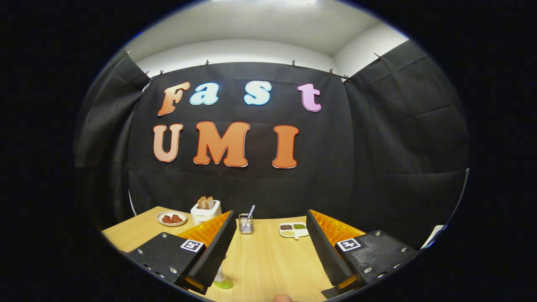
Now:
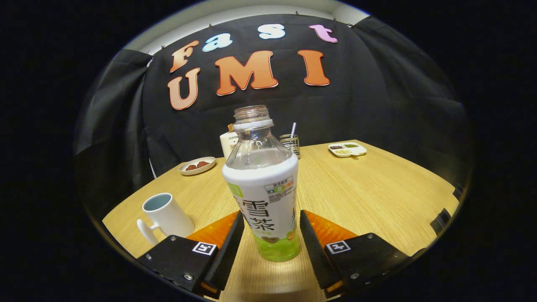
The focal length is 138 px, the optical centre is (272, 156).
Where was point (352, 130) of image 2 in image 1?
[308, 209]
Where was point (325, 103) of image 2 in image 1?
[286, 184]
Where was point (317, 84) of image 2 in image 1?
[283, 166]
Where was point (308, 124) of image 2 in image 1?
[267, 201]
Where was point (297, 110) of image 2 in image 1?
[260, 191]
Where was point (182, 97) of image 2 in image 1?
[164, 150]
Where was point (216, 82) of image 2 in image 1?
[194, 148]
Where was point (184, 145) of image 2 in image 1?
[161, 193]
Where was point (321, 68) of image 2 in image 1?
[292, 148]
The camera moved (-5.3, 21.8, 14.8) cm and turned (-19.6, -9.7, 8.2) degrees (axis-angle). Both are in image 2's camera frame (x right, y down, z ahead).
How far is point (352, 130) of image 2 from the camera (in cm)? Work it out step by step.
Match in image 1: (308, 209)
Lens distortion: too large to triangulate
Depth by eye ≈ 68.3 cm
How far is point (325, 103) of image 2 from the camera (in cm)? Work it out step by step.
Match in image 1: (286, 184)
Lens distortion: too large to triangulate
Depth by eye ≈ 64.4 cm
